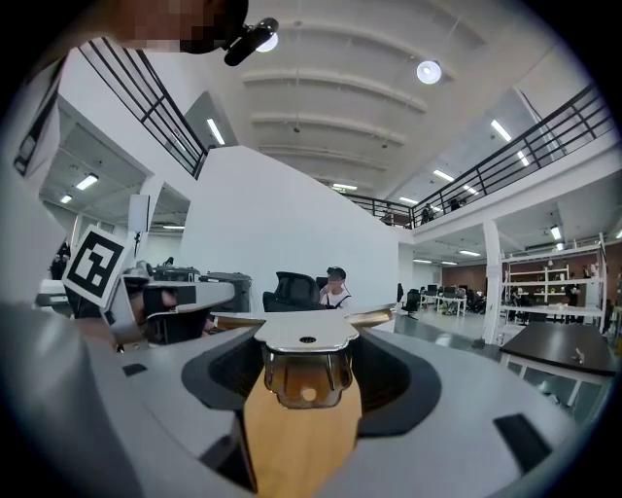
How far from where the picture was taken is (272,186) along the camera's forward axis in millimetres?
2372

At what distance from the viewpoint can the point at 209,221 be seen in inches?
87.09

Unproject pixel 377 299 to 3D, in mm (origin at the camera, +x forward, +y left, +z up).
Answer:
(2229, -1129, -688)

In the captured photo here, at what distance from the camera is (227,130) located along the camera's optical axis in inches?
122.36

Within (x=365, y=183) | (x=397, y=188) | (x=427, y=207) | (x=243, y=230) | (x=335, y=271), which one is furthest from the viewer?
(x=365, y=183)

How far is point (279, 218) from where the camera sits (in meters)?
2.298

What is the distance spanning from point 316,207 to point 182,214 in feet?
11.638

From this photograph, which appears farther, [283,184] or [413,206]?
[413,206]

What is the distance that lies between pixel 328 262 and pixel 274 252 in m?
0.851

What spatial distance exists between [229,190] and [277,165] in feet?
3.191

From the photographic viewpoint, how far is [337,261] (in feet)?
7.450

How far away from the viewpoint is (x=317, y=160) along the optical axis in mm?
5223

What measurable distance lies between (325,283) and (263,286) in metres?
0.917

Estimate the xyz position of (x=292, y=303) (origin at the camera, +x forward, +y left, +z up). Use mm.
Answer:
(818, 94, -269)

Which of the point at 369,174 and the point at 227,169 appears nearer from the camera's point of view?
the point at 227,169

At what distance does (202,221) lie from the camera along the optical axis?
7.233 feet

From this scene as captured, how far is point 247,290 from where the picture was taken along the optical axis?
1.716 m

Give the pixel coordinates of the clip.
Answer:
(303, 335)
